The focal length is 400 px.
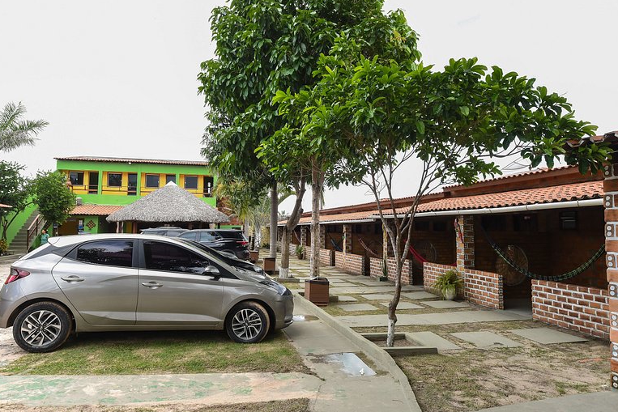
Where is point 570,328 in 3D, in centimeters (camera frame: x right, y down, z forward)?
(446, 208, 685)

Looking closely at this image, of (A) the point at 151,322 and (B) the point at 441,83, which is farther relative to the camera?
(A) the point at 151,322

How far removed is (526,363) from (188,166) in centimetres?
3224

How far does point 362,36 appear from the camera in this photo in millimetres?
9312

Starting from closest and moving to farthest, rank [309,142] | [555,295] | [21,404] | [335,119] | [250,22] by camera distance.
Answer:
[21,404] < [335,119] < [309,142] < [555,295] < [250,22]

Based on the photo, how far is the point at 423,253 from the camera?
43.9ft

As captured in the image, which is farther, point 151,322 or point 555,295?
point 555,295

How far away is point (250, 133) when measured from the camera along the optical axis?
1039 centimetres

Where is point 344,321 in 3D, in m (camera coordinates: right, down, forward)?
(0.67, 2.18, 7.55)

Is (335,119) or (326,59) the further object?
(326,59)

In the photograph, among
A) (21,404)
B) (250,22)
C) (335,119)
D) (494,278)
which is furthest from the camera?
(250,22)

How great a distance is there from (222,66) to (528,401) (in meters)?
9.97

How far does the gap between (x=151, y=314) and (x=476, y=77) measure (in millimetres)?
5029

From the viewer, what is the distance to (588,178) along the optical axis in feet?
27.3

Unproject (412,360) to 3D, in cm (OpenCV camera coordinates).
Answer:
(132, 197, 512)

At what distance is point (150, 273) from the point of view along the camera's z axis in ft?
18.2

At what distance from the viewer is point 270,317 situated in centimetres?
602

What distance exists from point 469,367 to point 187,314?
12.3 feet

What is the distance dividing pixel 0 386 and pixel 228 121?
1134 centimetres

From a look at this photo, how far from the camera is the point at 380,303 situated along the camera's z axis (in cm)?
948

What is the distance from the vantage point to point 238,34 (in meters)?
10.2

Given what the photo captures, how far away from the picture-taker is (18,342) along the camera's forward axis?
5180 millimetres

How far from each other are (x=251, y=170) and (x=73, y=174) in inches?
1046
